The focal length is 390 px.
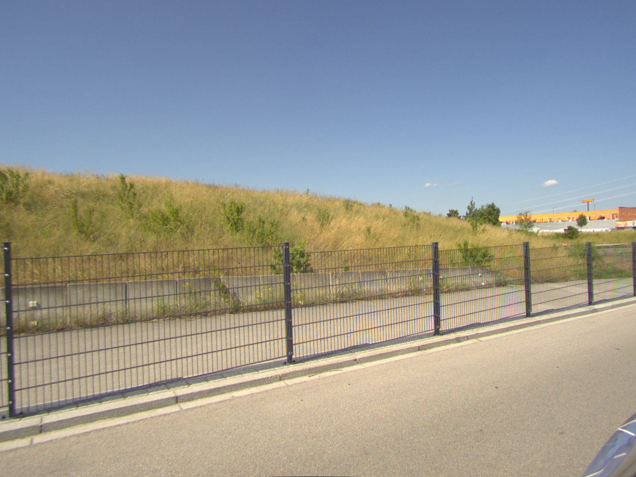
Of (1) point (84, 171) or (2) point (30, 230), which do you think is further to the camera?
(1) point (84, 171)

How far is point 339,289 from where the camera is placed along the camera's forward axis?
10672mm

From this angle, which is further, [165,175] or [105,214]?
[165,175]

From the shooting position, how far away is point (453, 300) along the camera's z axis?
10542 mm

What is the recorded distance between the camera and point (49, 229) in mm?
12567

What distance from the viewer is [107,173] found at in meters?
22.9

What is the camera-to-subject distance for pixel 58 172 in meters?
19.3

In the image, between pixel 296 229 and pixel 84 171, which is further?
pixel 84 171

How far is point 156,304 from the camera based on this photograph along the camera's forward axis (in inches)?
322

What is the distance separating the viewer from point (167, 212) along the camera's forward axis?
15.2 metres

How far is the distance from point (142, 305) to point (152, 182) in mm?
16726

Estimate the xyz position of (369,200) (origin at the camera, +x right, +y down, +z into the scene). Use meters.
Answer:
(4.63, -3.31, 35.47)

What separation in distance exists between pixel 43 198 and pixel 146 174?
9226mm

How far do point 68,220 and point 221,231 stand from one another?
5.25 meters

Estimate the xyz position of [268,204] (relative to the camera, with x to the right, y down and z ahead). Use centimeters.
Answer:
(-251, -169, 2020)

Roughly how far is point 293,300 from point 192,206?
10.6 metres

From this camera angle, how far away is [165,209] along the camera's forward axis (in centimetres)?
1641

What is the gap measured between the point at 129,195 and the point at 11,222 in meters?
4.92

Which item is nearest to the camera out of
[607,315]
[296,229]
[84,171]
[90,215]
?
[607,315]

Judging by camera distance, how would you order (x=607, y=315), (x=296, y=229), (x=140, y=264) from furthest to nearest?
(x=296, y=229) > (x=140, y=264) > (x=607, y=315)

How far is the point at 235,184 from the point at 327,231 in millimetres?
10149

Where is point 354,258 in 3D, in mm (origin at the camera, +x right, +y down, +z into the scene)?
(1536, 825, 16517)

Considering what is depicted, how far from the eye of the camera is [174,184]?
20.6 meters
